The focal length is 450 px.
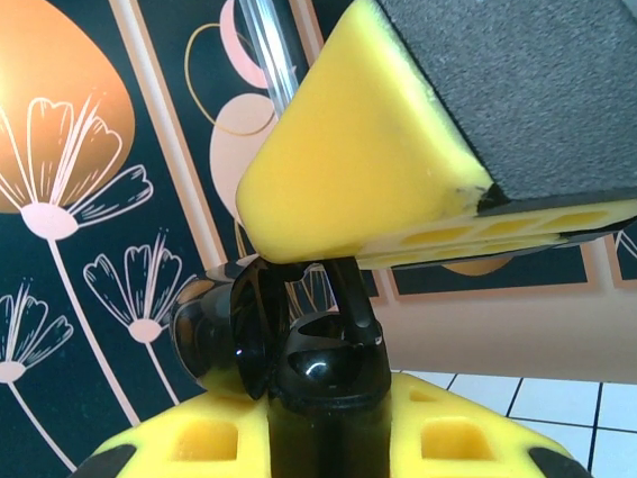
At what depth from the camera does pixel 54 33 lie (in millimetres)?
525

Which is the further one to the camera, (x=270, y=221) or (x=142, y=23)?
(x=142, y=23)

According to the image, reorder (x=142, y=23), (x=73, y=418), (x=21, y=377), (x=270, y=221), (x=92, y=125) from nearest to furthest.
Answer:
(x=270, y=221), (x=21, y=377), (x=73, y=418), (x=92, y=125), (x=142, y=23)

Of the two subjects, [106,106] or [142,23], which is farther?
[142,23]

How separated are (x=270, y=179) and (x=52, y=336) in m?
0.51

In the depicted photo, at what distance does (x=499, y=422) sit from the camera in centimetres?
6.8

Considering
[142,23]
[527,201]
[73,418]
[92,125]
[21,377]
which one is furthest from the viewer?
[142,23]

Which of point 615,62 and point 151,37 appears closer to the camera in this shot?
point 615,62

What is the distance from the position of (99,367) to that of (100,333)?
0.125ft

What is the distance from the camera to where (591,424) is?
20.11 inches

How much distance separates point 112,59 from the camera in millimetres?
578

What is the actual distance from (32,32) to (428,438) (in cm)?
61.9

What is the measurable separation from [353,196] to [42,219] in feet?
1.73

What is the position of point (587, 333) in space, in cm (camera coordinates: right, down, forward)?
(39.1, 13.7, 63.6)

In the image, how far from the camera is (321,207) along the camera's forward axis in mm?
67

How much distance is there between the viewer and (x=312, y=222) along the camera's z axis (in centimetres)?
6.8

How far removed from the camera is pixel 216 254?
662 mm

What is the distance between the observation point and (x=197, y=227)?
64.4 cm

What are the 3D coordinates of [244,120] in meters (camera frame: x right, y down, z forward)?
(-0.124, -0.197, 0.742)

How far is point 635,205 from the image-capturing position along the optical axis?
63 mm

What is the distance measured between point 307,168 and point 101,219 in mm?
541

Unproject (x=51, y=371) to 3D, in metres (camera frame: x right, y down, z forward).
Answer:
(-0.287, 0.142, 0.478)

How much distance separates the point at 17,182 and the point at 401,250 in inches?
20.66
